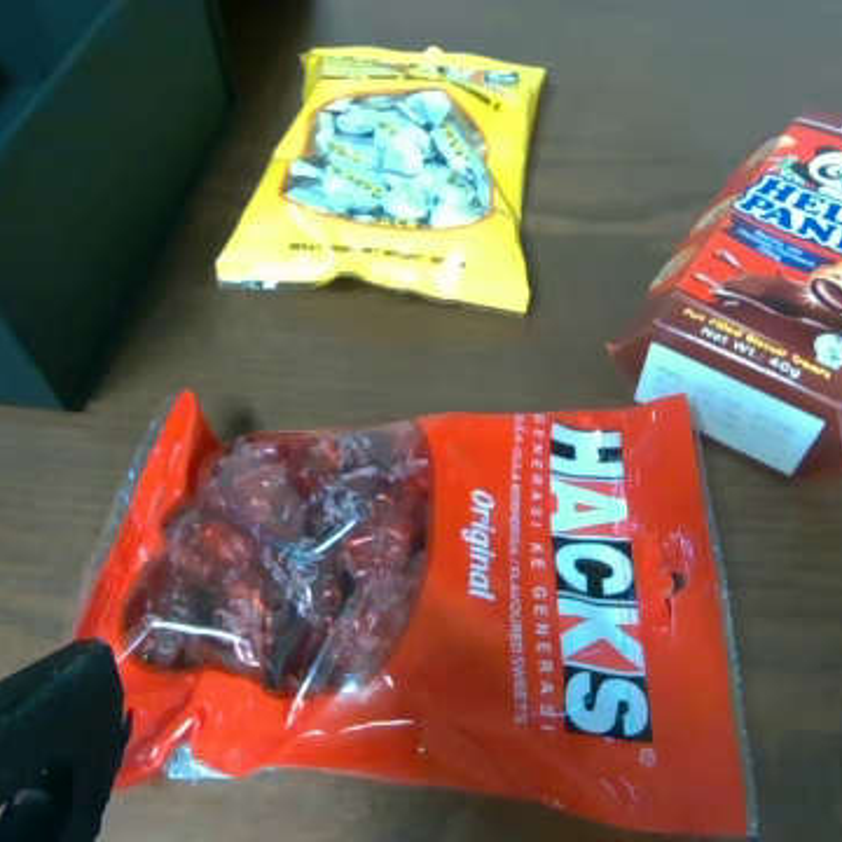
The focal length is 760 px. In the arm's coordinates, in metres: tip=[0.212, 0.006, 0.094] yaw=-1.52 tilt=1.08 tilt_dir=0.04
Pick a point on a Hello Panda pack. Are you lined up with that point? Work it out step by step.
Hello Panda pack: at (794, 281)
Spot straight below the gripper: (468, 834)
Gap right in the picture ≈ 0.098 m
Gap up in the picture ≈ 0.145 m
Picture right, in the arm's axes = (cos(yaw), sin(yaw)) = (cos(-1.52), sin(-1.52)) = (0.051, -0.999)
Picture up, in the arm's axes = (-sin(yaw), cos(yaw)) = (0.999, 0.051)
Move = gap right × picture right + gap up × picture up = 0.098 × (0.051, -0.999) + 0.145 × (0.999, 0.051) = (0.150, -0.091) m
Goal = tip + move = (0.212, 0.006) + (0.150, -0.091) = (0.362, -0.085) m
Length of the move = √(0.150² + (-0.091)²) = 0.175 m
Lined up (within 0.02 m)? 0.175 ≥ 0.02, so no
